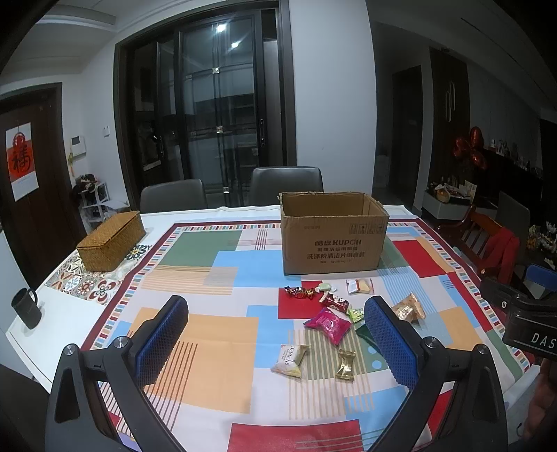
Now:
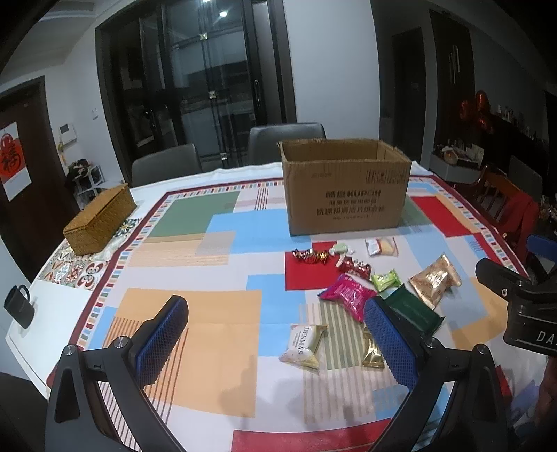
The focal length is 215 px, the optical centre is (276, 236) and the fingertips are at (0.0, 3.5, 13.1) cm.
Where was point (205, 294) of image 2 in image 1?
[211, 318]
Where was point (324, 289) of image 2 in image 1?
[309, 319]
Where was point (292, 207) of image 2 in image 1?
[287, 251]
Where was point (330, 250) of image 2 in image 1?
[316, 288]
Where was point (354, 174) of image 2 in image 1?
[339, 226]
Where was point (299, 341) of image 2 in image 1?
[287, 356]
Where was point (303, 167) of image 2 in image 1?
[297, 221]
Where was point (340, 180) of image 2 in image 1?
[328, 231]
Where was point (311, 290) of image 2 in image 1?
[298, 319]
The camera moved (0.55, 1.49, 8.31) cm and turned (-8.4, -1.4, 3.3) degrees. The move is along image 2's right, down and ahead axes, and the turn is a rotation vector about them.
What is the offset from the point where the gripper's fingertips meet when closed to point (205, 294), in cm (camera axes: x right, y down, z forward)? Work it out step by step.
In image 1: (211, 318)
Lens distortion: too large to triangulate
Depth by eye ≈ 31.6 cm
Right of the camera ≈ -11.1 cm
Down from the camera ≈ 9.2 cm
From the fingertips = (right, down, depth) - fingertips = (-11.1, 9.2, 31.6) - (0.0, 3.5, 13.1) = (-11.1, 5.7, 18.5) cm
Between the fingers? no
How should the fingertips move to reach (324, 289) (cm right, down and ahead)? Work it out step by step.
In image 1: (309, 319)
Lens distortion: small
Without the rotation = (309, 319) rotated by (8.4, 1.4, -3.3) degrees = (317, 283)
Disparity in x = 317 - 324 = -7 px, too small to triangulate
Depth by eye ≈ 30.6 cm
Right of the camera ≈ 7.1 cm
Down from the camera ≈ 7.8 cm
From the fingertips = (right, down, depth) - fingertips = (7.1, 7.8, 30.6) - (0.0, 3.5, 13.1) = (7.1, 4.3, 17.5) cm
Between the fingers? no
